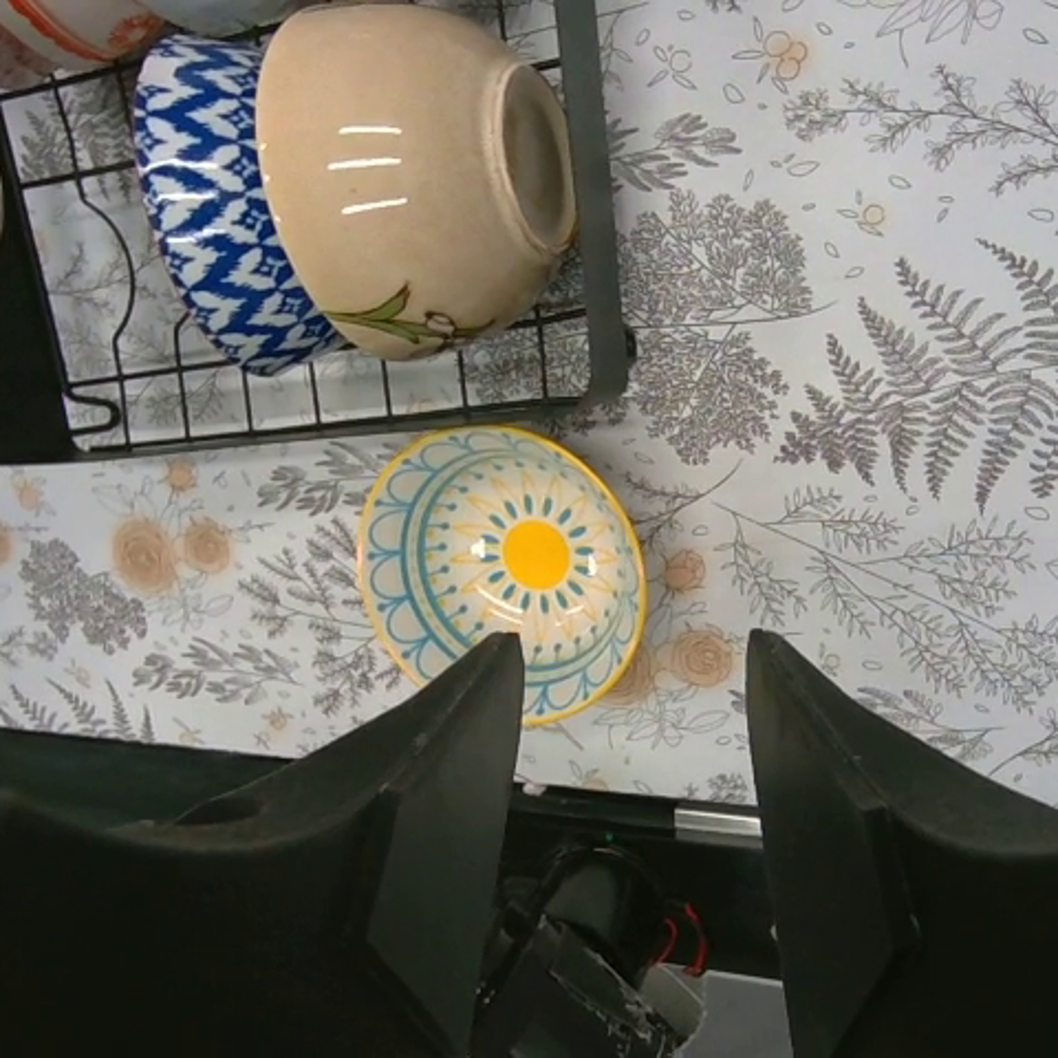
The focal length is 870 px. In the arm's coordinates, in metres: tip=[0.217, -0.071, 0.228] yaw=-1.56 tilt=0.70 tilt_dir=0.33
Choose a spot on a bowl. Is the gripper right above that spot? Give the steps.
Bowl: at (490, 530)
Going straight down, the gripper lands at: (773, 474)
Offset right in the picture ~ -0.122 m
Offset up in the picture ~ -0.028 m
Picture right, in the arm's axes = (cos(yaw), sin(yaw)) = (cos(-1.56), sin(-1.56)) = (0.011, -1.000)
Picture up, in the arm's axes = (-sin(yaw), cos(yaw)) = (1.000, 0.011)
Move = offset right * picture right + offset up * picture up = -0.122 * (0.011, -1.000) + (-0.028) * (1.000, 0.011) = (-0.029, 0.122) m
Target = tip + move = (0.217, -0.071) + (-0.029, 0.122) = (0.188, 0.051) m
Length of the move = sqrt((-0.029)**2 + 0.122**2) = 0.125 m
Lined up (within 0.02 m)? 0.125 >= 0.02, so no
